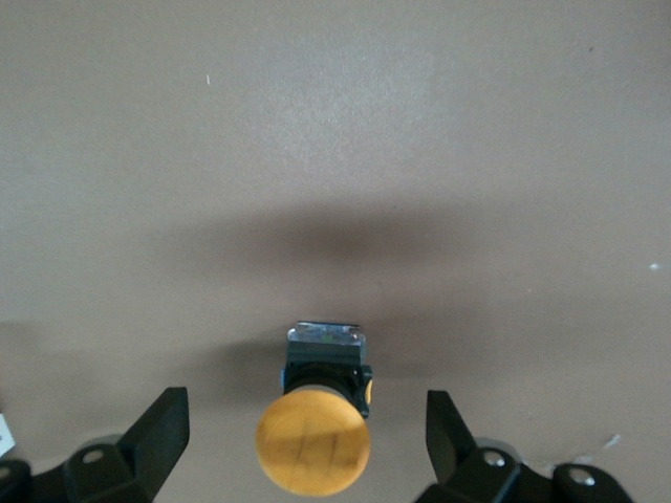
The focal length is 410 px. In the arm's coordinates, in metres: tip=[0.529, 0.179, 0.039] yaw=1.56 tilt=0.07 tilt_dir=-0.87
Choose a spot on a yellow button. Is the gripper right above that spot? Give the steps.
Yellow button: at (315, 440)
Spot straight below the gripper: (311, 400)
Offset right in the image ≈ 0.005 m
Offset up in the image ≈ 0.002 m
Image right, in the arm's axes = (cos(yaw), sin(yaw)) = (cos(1.56), sin(1.56)) = (0.011, 1.000)
Image up, in the arm's axes = (-sin(yaw), cos(yaw)) = (-1.000, 0.011)
Move = offset right × image right + offset up × image up = 0.005 × (0.011, 1.000) + 0.002 × (-1.000, 0.011) = (-0.002, 0.005) m
Target = tip + move = (0.529, 0.179) + (-0.002, 0.005) = (0.527, 0.184) m
Distance to move = √((-0.002)² + 0.005²) = 0.005 m
Lined up (within 0.02 m)? 0.005 < 0.02, so yes
